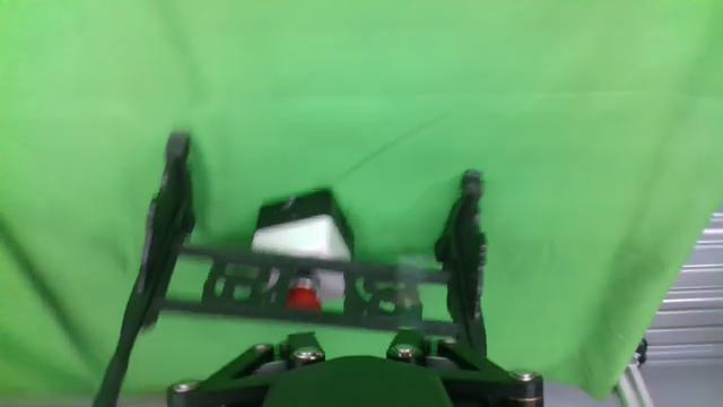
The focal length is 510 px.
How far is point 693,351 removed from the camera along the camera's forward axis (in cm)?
57.7

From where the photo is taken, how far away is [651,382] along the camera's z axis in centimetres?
56.7

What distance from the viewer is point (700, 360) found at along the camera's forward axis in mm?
582

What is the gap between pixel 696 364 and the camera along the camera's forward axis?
0.580 m

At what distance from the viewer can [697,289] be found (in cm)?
54.3

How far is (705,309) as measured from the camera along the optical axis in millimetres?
557

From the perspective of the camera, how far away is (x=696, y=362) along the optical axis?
0.580 m
